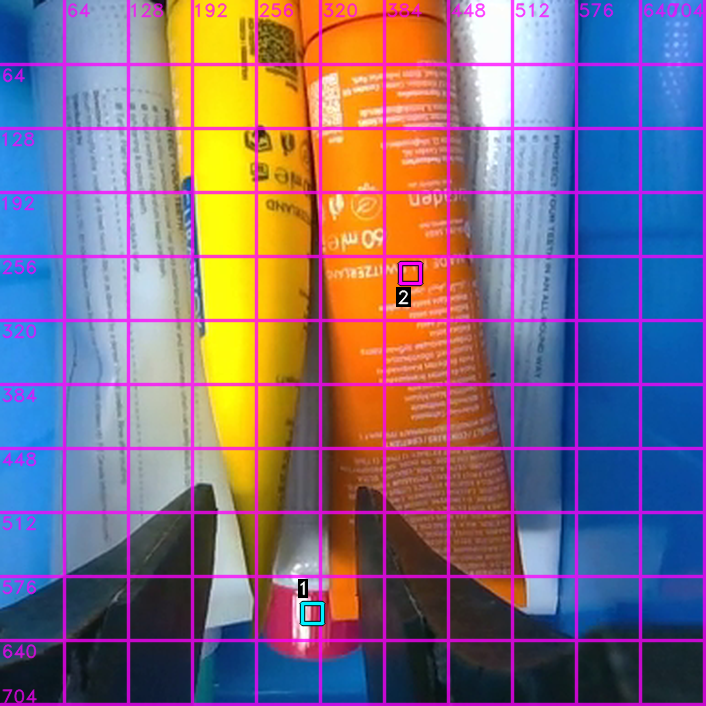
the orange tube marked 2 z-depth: 14.3 cm.
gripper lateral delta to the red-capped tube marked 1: Right: 0.7 cm.
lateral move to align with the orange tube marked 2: Right: 2.6 cm.
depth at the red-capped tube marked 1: 17.5 cm.
